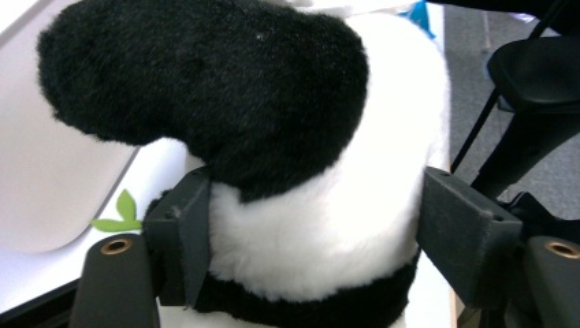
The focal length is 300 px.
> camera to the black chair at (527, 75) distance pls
Approx. 30.1 cm
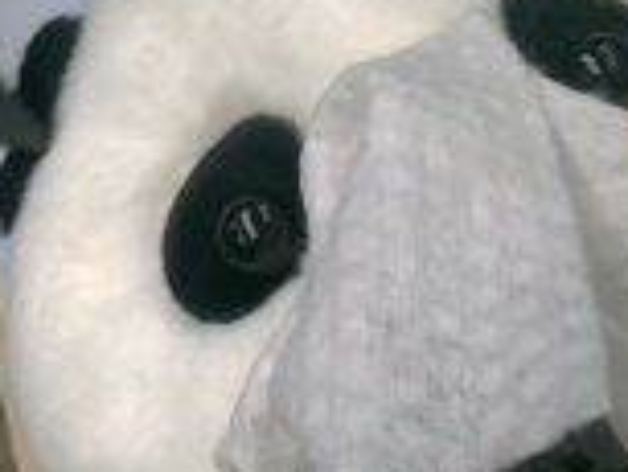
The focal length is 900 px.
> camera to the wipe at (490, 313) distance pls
Approx. 8.4 cm
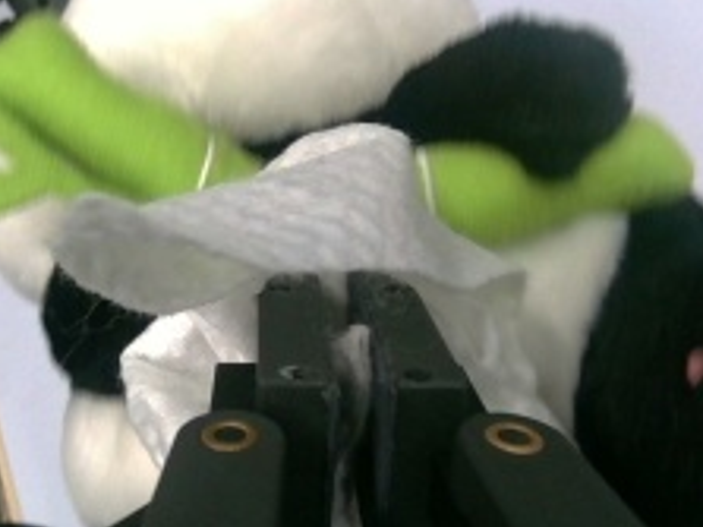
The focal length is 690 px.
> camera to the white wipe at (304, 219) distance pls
Approx. 10.3 cm
